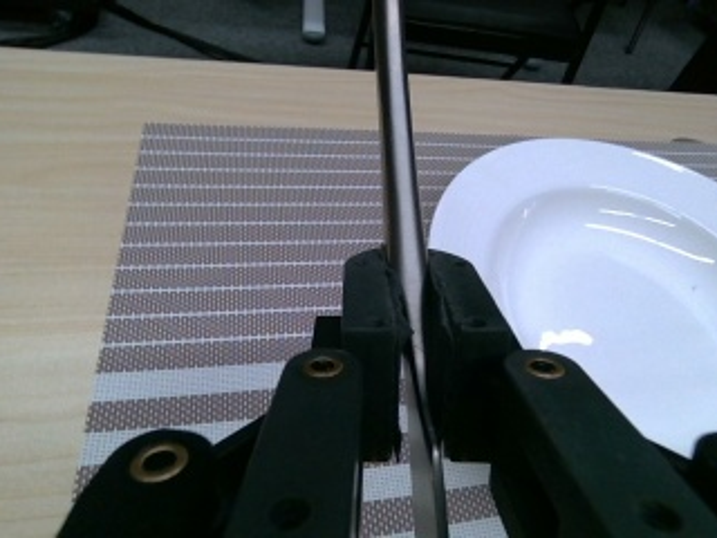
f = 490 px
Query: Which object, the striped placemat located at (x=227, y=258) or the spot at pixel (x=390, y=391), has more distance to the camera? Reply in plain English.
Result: Of the pair the striped placemat located at (x=227, y=258) and the spot at pixel (x=390, y=391), the one farther out is the striped placemat located at (x=227, y=258).
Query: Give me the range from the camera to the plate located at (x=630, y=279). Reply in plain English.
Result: The camera is separated from the plate located at (x=630, y=279) by 25 cm.
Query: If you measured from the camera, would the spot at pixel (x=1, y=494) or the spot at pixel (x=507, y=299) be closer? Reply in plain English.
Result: Comparing the spot at pixel (x=1, y=494) and the spot at pixel (x=507, y=299), the smaller distance from the camera belongs to the spot at pixel (x=1, y=494).
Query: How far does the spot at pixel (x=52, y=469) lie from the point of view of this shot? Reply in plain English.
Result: The camera depth at the spot at pixel (x=52, y=469) is 16 cm.
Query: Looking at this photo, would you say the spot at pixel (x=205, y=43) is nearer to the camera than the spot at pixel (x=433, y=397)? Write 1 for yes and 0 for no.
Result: 0
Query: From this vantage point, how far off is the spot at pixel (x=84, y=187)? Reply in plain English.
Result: The distance between the lens and the spot at pixel (x=84, y=187) is 24 cm.
